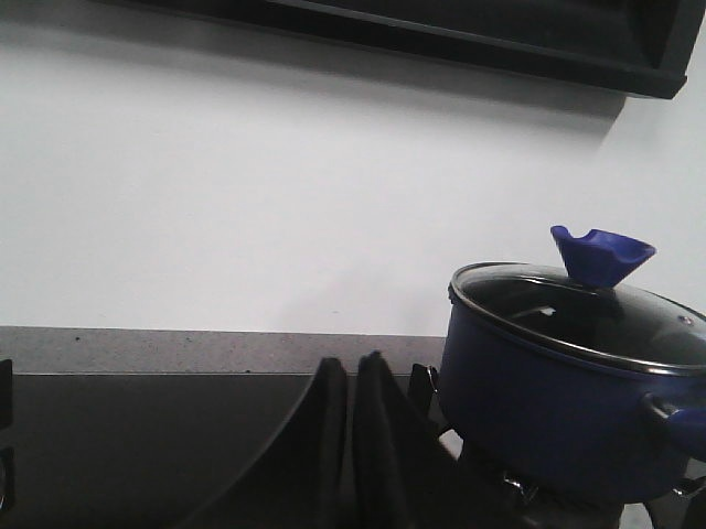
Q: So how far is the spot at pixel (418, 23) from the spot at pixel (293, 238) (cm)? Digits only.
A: 23.9
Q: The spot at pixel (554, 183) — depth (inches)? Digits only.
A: 24.5
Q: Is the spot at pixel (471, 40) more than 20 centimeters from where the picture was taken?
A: Yep
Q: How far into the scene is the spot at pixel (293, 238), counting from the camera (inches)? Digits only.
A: 22.3
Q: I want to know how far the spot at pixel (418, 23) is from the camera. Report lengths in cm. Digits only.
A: 46.6
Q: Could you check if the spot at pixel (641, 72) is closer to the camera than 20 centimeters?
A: Nope
